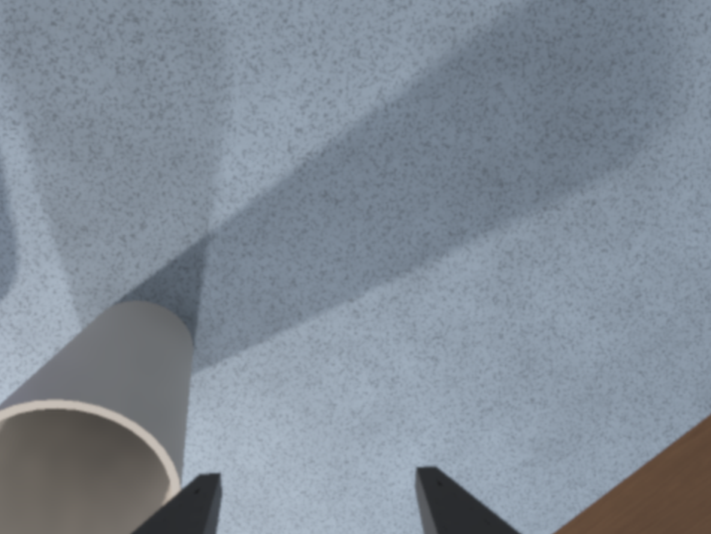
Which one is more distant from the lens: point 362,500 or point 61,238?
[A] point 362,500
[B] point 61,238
A
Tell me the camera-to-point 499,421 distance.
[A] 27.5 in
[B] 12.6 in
B
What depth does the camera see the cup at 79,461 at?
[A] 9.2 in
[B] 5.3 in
A
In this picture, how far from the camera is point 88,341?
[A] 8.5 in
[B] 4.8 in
A
